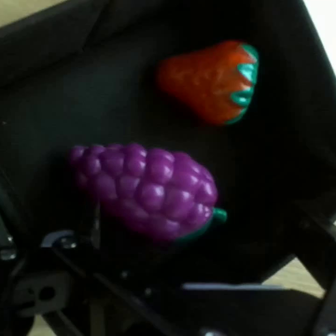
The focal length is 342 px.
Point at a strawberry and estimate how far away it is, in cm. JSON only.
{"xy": [205, 84], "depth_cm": 18.6}
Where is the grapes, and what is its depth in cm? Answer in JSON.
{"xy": [149, 190], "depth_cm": 15.7}
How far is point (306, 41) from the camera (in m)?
0.181
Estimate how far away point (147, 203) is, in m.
0.157
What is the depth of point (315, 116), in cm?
19.3
